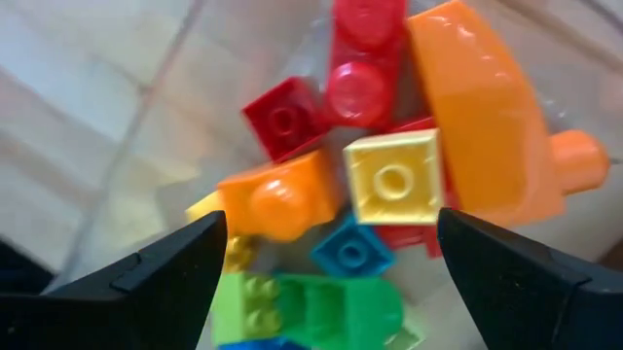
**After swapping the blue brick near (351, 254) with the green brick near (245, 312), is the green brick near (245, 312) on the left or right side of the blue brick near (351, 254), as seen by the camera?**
Right.

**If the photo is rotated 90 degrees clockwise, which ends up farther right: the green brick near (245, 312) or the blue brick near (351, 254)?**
The blue brick.

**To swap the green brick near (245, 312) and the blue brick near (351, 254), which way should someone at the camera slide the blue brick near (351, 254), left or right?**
Left.

